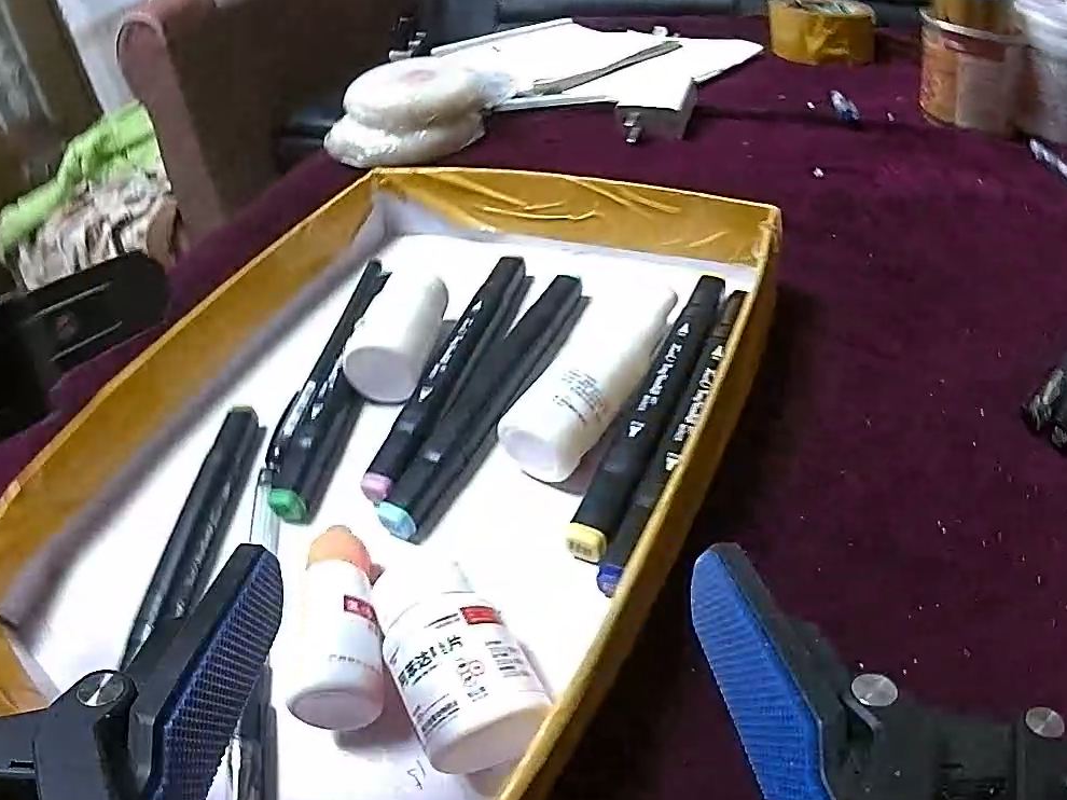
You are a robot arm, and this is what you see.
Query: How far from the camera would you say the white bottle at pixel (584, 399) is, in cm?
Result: It's about 22.1 cm away.
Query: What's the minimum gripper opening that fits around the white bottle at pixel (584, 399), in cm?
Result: About 3.1 cm.
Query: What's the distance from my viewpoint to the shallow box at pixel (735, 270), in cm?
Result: I'd say 28.2 cm.
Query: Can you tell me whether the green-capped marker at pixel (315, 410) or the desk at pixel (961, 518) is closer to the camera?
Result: The desk, by the look of it.
